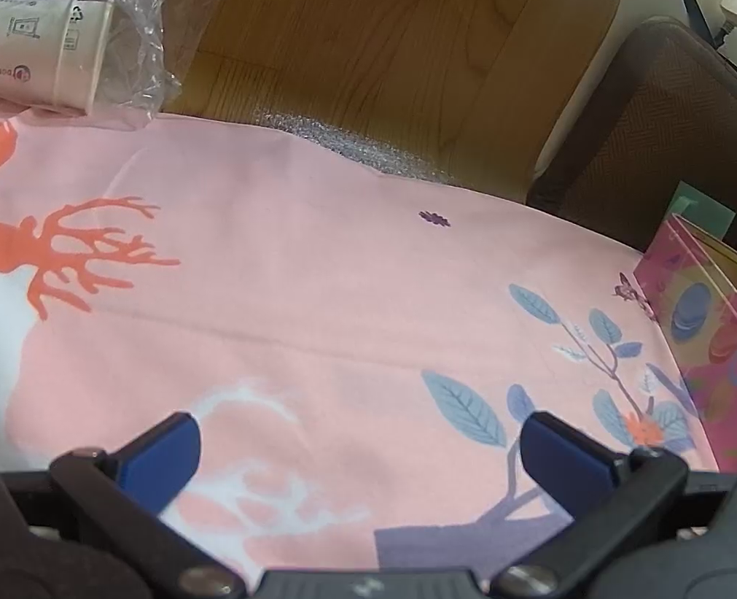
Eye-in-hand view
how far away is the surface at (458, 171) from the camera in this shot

52.0 centimetres

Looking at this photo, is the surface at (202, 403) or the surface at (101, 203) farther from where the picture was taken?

the surface at (101, 203)

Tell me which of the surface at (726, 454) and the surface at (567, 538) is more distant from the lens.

the surface at (726, 454)

